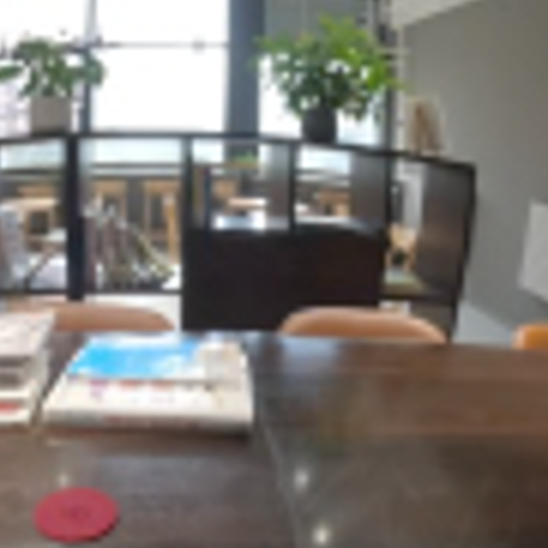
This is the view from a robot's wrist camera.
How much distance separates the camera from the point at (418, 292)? 2.1 meters
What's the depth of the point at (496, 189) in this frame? 4.5 meters
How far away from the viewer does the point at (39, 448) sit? 0.6 meters
